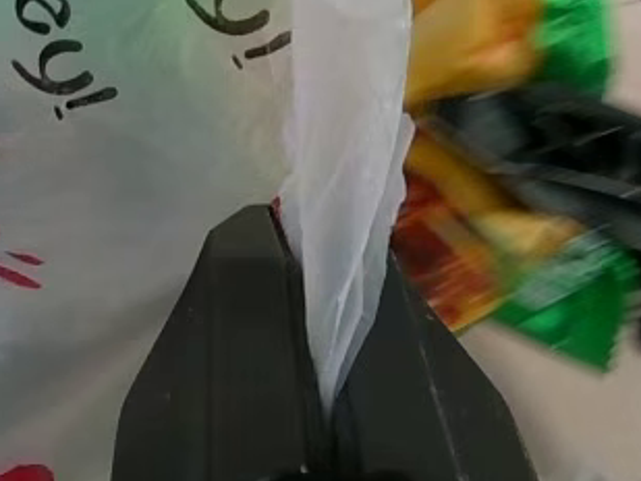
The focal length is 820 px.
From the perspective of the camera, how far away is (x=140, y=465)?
0.202ft

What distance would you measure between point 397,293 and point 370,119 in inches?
0.60

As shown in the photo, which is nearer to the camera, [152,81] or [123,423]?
[123,423]

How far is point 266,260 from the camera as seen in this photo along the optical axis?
0.073 m

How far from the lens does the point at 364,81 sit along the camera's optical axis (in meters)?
0.073

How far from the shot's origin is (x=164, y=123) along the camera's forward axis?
0.102 m

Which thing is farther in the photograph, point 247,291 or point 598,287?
point 598,287

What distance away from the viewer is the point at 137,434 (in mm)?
64

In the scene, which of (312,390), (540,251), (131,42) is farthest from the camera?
(540,251)

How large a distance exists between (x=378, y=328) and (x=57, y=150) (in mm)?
54

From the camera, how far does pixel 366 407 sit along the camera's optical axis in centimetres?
6.4

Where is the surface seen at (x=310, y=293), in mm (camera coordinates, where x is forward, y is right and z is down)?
(71, -1, 4)

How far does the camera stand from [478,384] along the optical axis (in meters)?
0.068

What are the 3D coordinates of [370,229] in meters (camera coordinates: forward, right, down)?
(0.072, 0.004, -0.001)

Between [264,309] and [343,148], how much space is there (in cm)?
1.6

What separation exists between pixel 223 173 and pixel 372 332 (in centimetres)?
4.3

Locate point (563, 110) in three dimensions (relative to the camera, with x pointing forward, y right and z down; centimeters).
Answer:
(13.2, 3.7, -2.0)

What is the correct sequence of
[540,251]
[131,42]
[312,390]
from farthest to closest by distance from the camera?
[540,251] > [131,42] > [312,390]

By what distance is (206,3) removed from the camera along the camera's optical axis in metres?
0.097

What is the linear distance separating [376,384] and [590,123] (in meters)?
0.083

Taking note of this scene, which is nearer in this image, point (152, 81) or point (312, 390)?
point (312, 390)

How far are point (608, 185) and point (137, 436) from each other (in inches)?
3.83

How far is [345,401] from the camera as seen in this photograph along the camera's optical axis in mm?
65
